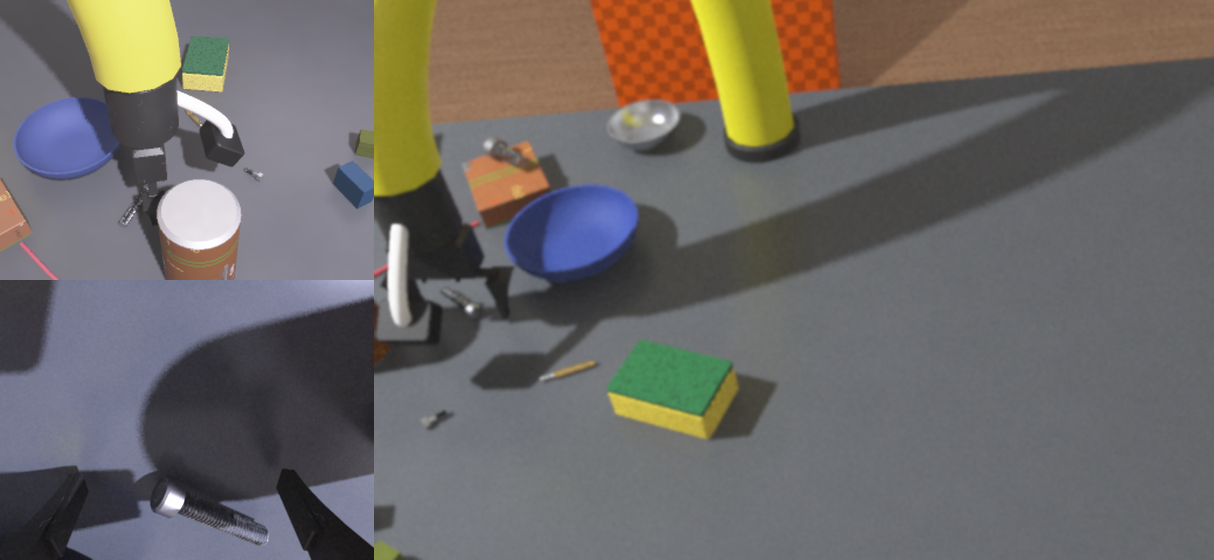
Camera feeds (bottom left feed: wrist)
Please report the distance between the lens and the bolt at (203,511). about 9.8 centimeters
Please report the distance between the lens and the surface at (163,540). about 12.9 centimeters
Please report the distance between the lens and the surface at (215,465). about 9.8 centimeters
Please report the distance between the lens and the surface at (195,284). about 6.1 centimeters
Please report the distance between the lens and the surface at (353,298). about 6.4 centimeters
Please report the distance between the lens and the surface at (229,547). about 13.6 centimeters
